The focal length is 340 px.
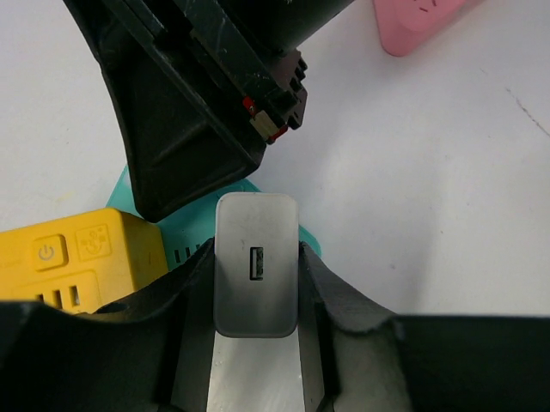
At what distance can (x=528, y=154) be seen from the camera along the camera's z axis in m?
0.259

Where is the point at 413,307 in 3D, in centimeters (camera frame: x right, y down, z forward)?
(9.0, 6.4, 21.5)

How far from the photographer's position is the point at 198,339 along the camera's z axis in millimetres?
98

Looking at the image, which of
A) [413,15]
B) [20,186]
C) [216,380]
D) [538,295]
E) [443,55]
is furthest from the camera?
[443,55]

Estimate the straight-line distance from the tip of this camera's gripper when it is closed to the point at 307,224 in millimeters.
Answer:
91

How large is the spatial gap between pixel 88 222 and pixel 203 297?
0.213 ft

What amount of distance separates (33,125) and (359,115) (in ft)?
0.849

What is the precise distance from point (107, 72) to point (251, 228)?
2.98 inches

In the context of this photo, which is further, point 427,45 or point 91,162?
point 427,45

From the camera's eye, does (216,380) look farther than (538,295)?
No

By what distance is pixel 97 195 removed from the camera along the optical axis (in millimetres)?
241

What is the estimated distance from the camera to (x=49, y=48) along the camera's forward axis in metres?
0.293

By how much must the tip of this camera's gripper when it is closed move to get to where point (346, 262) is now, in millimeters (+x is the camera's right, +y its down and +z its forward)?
(55, 19, 77)

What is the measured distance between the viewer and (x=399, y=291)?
219mm

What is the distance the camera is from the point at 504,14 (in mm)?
315

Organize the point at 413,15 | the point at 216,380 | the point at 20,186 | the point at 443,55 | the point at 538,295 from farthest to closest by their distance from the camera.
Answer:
the point at 443,55, the point at 413,15, the point at 20,186, the point at 538,295, the point at 216,380

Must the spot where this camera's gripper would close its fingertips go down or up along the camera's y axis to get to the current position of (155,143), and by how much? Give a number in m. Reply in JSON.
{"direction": "up", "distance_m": 0.045}

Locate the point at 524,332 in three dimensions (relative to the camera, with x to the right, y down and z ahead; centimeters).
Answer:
(2.4, 1.2, 3.2)

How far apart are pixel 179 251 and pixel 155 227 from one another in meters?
0.019

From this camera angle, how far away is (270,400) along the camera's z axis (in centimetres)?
19.5

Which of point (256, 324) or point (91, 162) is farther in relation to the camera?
point (91, 162)

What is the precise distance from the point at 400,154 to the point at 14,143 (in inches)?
11.70

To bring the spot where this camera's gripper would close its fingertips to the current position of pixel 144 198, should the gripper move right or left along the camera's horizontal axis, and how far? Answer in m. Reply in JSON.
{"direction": "left", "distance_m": 0.055}

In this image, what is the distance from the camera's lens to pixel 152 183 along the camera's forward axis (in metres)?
0.152

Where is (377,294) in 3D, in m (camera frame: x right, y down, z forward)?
(0.068, 0.056, 0.218)

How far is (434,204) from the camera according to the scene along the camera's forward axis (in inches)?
9.54

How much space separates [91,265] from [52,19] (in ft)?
0.967
